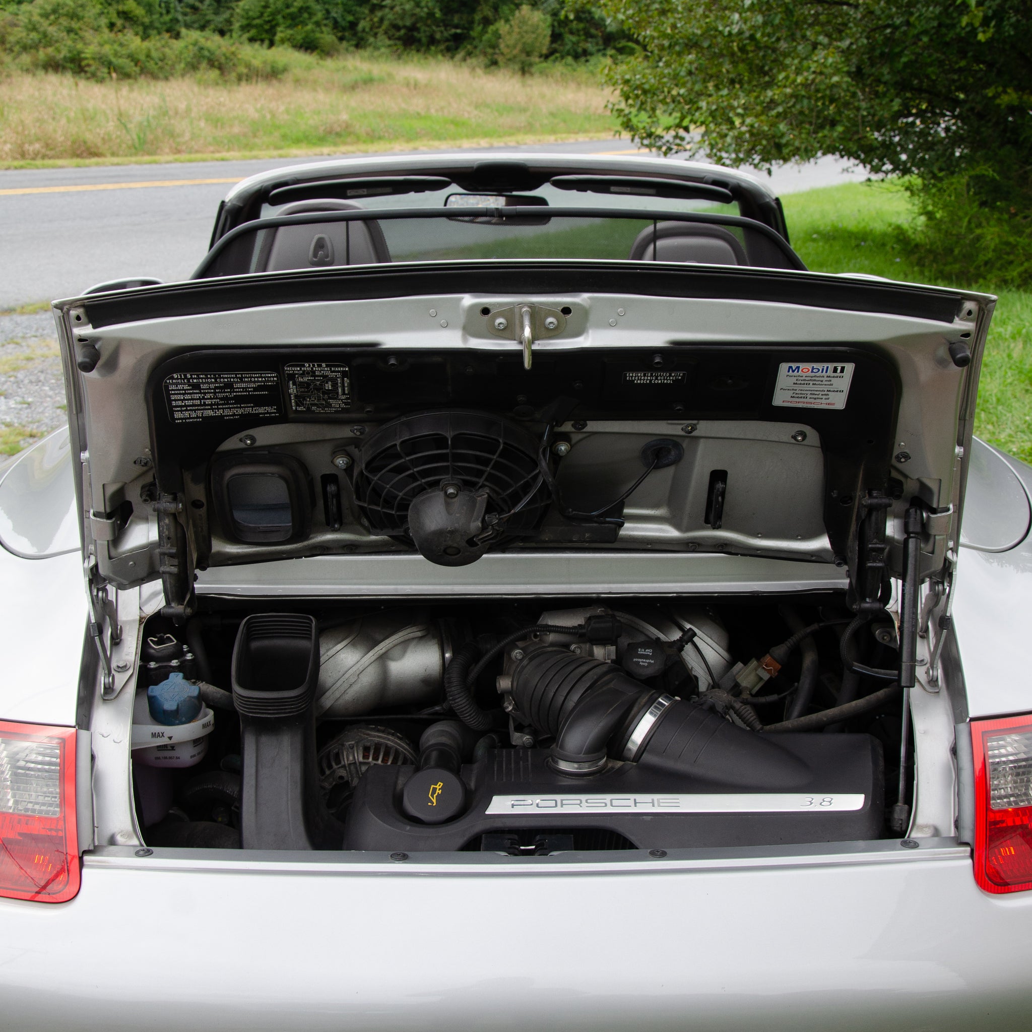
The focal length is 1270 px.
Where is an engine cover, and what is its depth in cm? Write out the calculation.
Location: (633, 804)
Edges: (348, 816), (880, 796)
Size in the image = √((880 − 348)² + (816 − 796)²) = 532 px
True size ≈ 65.5 cm
Depth = focal length × true size ÷ size in the image = 1270 × 65.5 ÷ 532 = 156.4 cm
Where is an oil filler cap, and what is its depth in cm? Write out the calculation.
Location: (434, 796)
Edges: (401, 800), (464, 791)
Size in the image = √((464 − 401)² + (800 − 791)²) = 64 px
True size ≈ 7.9 cm
Depth = focal length × true size ÷ size in the image = 1270 × 7.9 ÷ 64 = 156.8 cm
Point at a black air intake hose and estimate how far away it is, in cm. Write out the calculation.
Location: (640, 726)
Edges: (512, 683), (805, 780)
Size in the image = √((805 − 512)² + (780 − 683)²) = 309 px
True size ≈ 39.8 cm
Depth = focal length × true size ÷ size in the image = 1270 × 39.8 ÷ 309 = 163.6 cm
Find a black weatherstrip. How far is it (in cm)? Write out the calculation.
Location: (518, 285)
Edges: (84, 304), (952, 291)
Size in the image = √((952 − 84)² + (304 − 291)²) = 868 px
True size ≈ 98.0 cm
Depth = focal length × true size ÷ size in the image = 1270 × 98.0 ÷ 868 = 143.4 cm
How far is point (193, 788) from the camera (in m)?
1.740
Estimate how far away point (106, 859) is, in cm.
140.5
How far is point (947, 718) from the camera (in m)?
1.540
